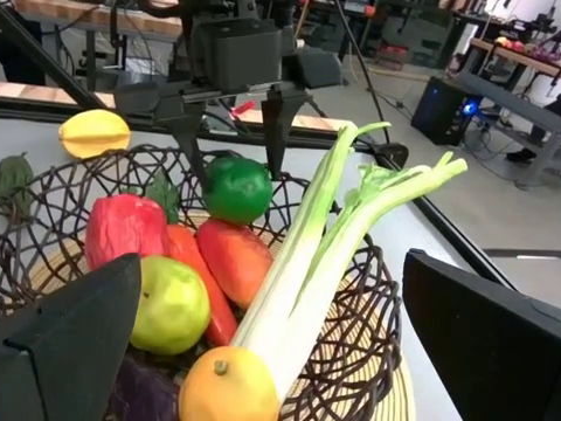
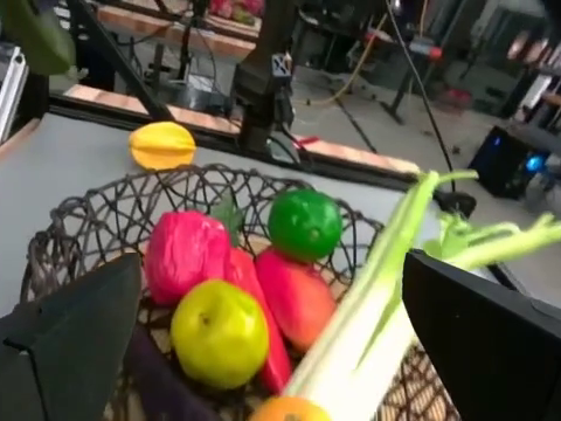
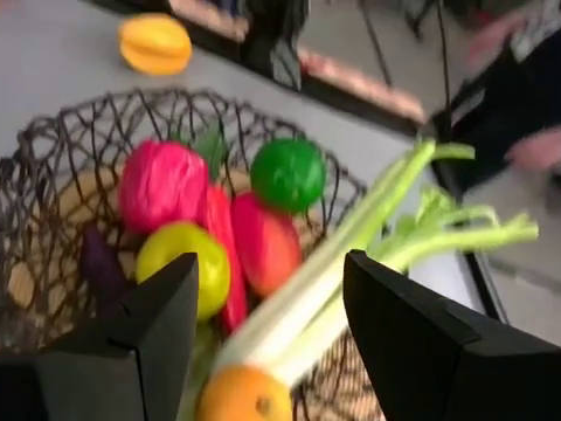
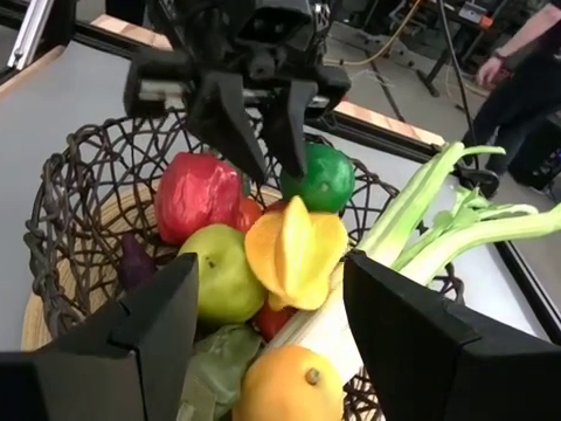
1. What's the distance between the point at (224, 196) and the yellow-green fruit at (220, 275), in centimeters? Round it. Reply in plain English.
~8 centimetres
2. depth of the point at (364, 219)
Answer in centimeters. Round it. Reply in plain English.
Its depth is about 39 centimetres.
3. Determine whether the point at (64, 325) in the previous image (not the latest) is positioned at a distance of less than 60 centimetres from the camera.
Yes
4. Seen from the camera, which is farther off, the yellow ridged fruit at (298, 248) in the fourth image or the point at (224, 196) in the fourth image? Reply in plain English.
It would be the point at (224, 196) in the fourth image.
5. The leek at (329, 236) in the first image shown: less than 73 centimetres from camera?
Yes
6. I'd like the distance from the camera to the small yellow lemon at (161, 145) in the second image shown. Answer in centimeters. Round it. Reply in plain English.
52 centimetres.
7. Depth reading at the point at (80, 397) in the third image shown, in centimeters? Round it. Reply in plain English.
Somewhere near 4 centimetres.
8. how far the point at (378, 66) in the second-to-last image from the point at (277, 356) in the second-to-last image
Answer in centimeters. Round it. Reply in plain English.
Just about 319 centimetres.
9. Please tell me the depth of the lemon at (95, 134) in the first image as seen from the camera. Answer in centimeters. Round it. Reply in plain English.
It's about 50 centimetres away.
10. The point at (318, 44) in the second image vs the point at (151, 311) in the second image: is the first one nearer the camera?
No
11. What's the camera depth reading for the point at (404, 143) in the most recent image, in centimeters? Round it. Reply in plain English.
About 74 centimetres from the camera.
